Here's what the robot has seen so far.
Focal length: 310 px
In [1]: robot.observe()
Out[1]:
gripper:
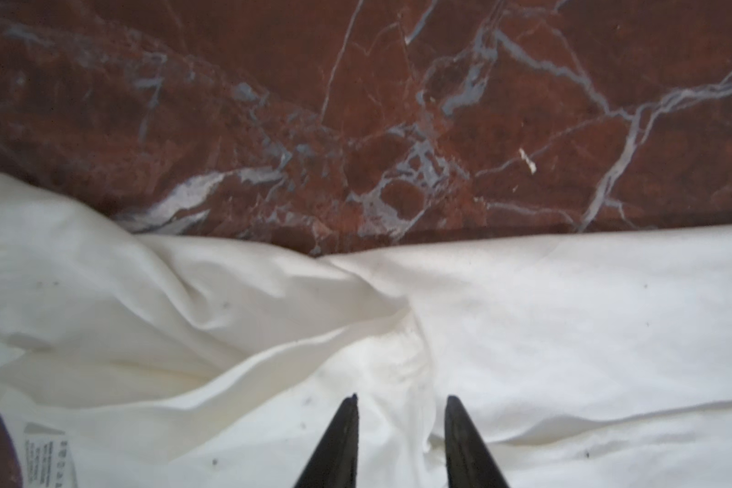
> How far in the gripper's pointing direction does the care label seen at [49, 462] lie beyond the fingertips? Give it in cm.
about 3.7 cm
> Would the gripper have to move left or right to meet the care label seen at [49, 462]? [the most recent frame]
left
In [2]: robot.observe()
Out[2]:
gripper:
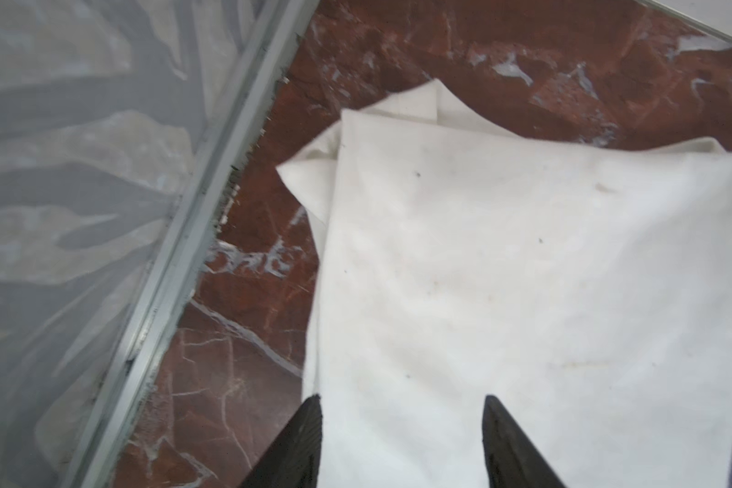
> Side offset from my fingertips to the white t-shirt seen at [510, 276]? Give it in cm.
right 6.3 cm
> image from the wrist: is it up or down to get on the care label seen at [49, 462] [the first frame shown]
down
